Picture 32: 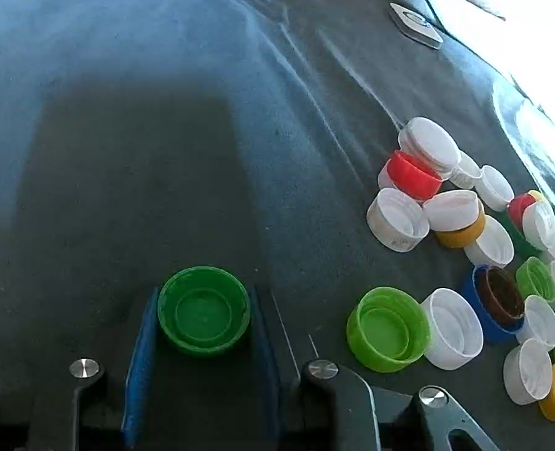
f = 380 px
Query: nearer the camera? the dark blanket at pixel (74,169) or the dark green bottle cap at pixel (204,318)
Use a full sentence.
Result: Looking at the dark blanket at pixel (74,169) and the dark green bottle cap at pixel (204,318), the camera sits closer to the dark green bottle cap.
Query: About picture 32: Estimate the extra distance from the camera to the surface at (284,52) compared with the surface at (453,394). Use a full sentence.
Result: With the surface at (453,394) set to zero depth, the surface at (284,52) sits at 124 millimeters.
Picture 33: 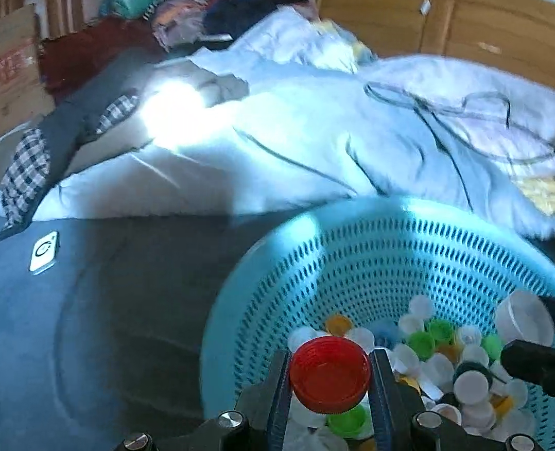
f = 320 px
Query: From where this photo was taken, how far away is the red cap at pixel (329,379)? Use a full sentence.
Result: The range from the camera to the red cap at pixel (329,379) is 102 millimeters.
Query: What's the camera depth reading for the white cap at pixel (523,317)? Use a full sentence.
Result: The white cap at pixel (523,317) appears at a camera distance of 100 millimeters.
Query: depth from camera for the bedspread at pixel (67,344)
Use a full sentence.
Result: The range from the camera to the bedspread at pixel (67,344) is 337 millimeters.
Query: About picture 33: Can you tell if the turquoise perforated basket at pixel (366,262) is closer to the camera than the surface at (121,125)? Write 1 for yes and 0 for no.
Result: 1
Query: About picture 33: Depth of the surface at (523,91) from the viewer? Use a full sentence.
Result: Measured from the camera, the surface at (523,91) is 617 millimeters away.
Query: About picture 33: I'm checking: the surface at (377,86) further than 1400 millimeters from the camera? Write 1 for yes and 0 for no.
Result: 0
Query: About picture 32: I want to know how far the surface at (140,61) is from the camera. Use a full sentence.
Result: The surface at (140,61) is at a depth of 191 millimeters.
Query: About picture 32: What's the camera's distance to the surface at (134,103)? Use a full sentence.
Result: The camera depth at the surface at (134,103) is 168 millimeters.
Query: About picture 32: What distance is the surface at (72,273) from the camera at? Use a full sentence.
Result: The camera depth at the surface at (72,273) is 110 millimeters.
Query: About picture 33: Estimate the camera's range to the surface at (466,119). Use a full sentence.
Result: The surface at (466,119) sits 569 millimeters from the camera.
